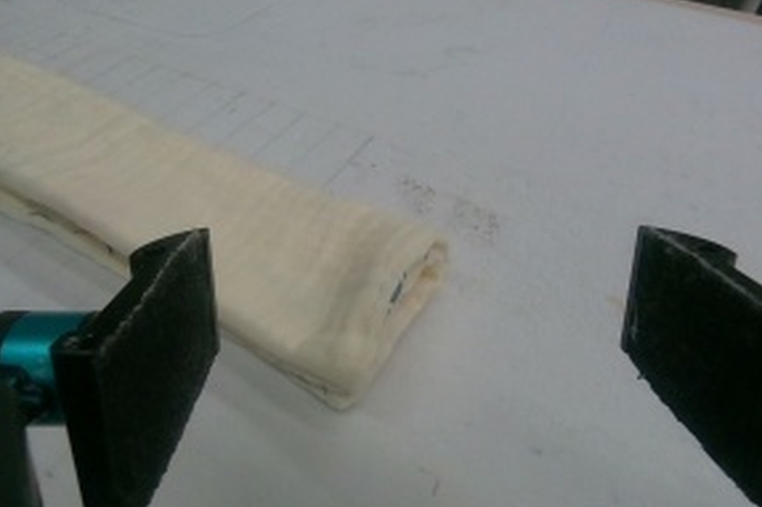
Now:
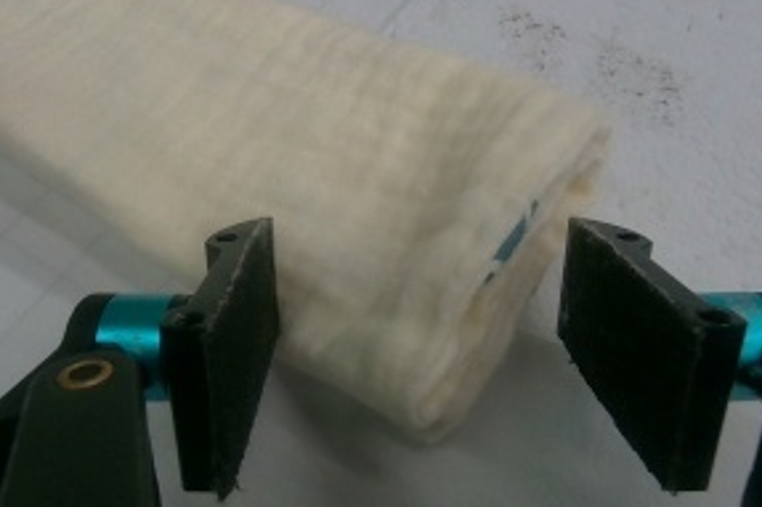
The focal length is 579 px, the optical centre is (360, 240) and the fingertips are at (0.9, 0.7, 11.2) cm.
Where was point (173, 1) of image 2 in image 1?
[203, 166]
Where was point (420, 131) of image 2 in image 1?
[344, 241]
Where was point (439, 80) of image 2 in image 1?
[357, 216]
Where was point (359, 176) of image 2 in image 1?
[309, 265]
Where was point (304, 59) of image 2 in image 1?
[280, 203]
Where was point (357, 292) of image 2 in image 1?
[311, 321]
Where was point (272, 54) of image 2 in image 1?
[261, 199]
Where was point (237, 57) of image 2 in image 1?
[241, 200]
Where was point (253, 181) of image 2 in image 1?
[249, 266]
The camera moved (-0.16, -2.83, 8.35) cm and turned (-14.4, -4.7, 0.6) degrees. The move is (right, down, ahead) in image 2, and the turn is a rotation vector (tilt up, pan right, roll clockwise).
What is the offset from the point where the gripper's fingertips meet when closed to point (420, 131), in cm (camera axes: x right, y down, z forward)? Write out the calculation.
Same point in image 1: (344, 241)
Lens distortion: small
With the camera's turn undone = (344, 241) rotated by (14.4, 4.7, -0.6) degrees = (391, 92)
Shift in y = 92 - 131 = -39 px
Pixels from centre = 92 - 240 = -148 px
Depth = (focal length * move down - pixels from centre * move ahead) / shift = (579 * (-2.83) - (-148) * 8.35) / (-39) = (-1638.57 - (-1235.8)) / (-39) = -402.77 / (-39) = 10.3 cm
Right of the camera = (x - centre x) * depth / focal length = (420 - 360) * 10.3 / 579 = 1.1 cm
Down from the camera = (y - centre y) * depth / focal length = (131 - 240) * 10.3 / 579 = -1.9 cm
From the fingertips = (right, down, depth) - fingertips = (1.1, -1.9, 10.3) - (0.9, 0.7, 11.2) = (0.2, -2.6, -0.9) cm
Would the fingertips close on that exact spot? no
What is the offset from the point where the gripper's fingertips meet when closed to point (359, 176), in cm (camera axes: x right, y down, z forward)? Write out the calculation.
Same point in image 1: (309, 265)
Lens distortion: small
With the camera's turn undone = (309, 265) rotated by (14.4, 4.7, -0.6) degrees = (356, 118)
Shift in y = 118 - 176 = -58 px
Pixels from centre = 118 - 240 = -122 px
Depth = (focal length * move down - pixels from centre * move ahead) / shift = (579 * (-2.83) - (-122) * 8.35) / (-58) = (-1638.57 - (-1018.7)) / (-58) = -619.87 / (-58) = 10.7 cm
Right of the camera = (x - centre x) * depth / focal length = (359 - 360) * 10.7 / 579 = 0.0 cm
Down from the camera = (y - centre y) * depth / focal length = (176 - 240) * 10.7 / 579 = -1.2 cm
From the fingertips = (right, down, depth) - fingertips = (0.0, -1.2, 10.7) - (0.9, 0.7, 11.2) = (-0.9, -1.9, -0.5) cm
Would the fingertips close on that exact spot? no
